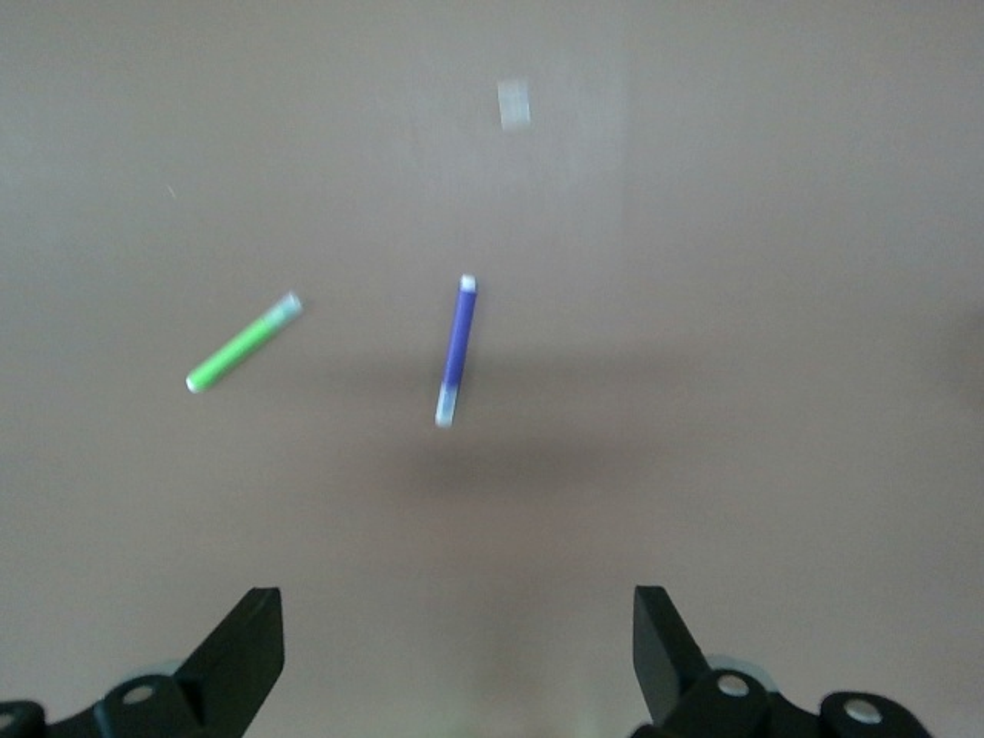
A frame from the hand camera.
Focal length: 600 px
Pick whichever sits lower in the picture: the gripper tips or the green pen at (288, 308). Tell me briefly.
In the picture, the gripper tips appear lower than the green pen at (288, 308).
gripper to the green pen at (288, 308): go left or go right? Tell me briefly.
Should be left.
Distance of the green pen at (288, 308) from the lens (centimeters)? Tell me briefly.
Depth: 52.9 centimeters.
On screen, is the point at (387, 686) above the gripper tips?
No.
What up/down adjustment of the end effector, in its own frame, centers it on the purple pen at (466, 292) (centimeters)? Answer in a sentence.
Move 10.2 centimeters up.
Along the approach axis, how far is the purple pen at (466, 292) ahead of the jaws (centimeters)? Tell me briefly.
The purple pen at (466, 292): 36.4 centimeters.
